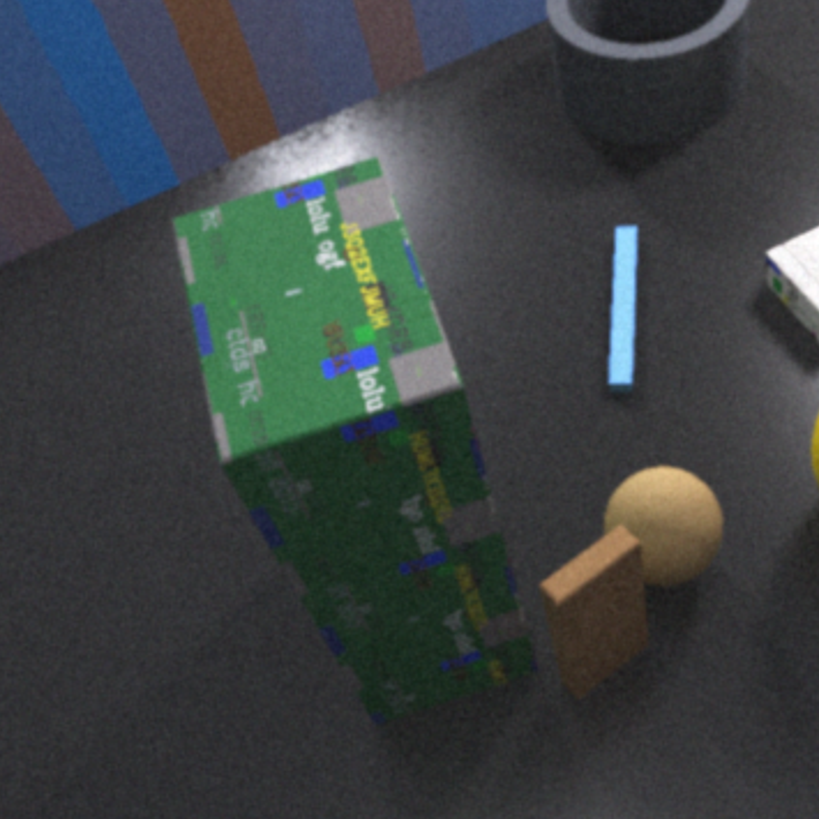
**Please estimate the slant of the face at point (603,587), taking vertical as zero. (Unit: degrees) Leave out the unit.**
1

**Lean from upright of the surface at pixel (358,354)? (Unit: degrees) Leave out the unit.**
90

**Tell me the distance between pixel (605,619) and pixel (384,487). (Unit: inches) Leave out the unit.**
4

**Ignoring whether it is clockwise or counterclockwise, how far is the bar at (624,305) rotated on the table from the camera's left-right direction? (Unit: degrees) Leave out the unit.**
82

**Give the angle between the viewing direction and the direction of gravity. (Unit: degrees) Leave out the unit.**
40

